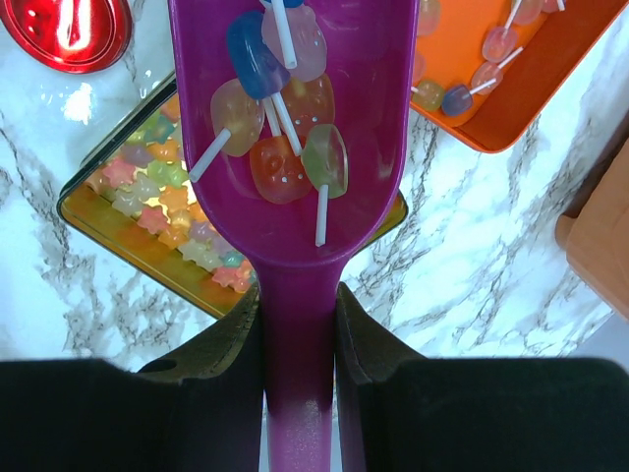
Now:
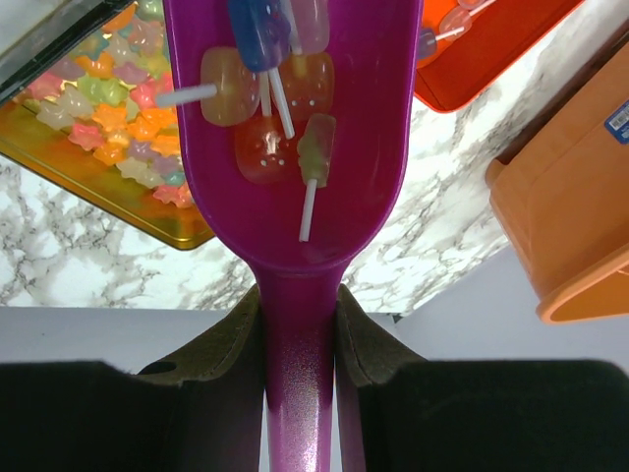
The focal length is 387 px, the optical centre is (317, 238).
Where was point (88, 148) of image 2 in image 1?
[154, 232]
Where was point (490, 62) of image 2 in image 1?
[530, 100]
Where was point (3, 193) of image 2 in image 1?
[78, 286]
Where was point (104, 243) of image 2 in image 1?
[165, 338]
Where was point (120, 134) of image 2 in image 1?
[182, 215]
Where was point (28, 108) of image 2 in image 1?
[105, 198]
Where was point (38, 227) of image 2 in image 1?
[106, 322]
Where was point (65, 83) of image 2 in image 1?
[137, 171]
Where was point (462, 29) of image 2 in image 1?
[494, 80]
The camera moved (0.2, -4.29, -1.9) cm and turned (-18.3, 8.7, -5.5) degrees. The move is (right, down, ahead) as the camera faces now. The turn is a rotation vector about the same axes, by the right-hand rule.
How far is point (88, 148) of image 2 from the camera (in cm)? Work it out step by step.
In image 1: (154, 232)
Lens distortion: small
Corrected for the turn = (154, 232) rotated by (18.3, -8.7, 5.5) degrees = (73, 75)
Parallax in y = 75 − 148 = -73 px
Pixels from centre = 75 − 238 = -163 px
Depth = (focal length × move down − pixels from centre × move ahead) / parallax = (387 × (-4.29) − (-163) × (-1.9)) / (-73) = (-1660.23 − 309.7) / (-73) = -1969.93 / (-73) = 27.0 cm
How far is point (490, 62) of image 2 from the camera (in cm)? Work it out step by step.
In image 1: (530, 100)
Lens distortion: small
Corrected for the turn = (530, 100) rotated by (18.3, -8.7, 5.5) degrees = (507, -22)
Parallax in y = -22 − 62 = -84 px
Pixels from centre = -22 − 238 = -260 px
Depth = (focal length × move down − pixels from centre × move ahead) / parallax = (387 × (-4.29) − (-260) × (-1.9)) / (-84) = (-1660.23 − 494) / (-84) = -2154.23 / (-84) = 25.6 cm
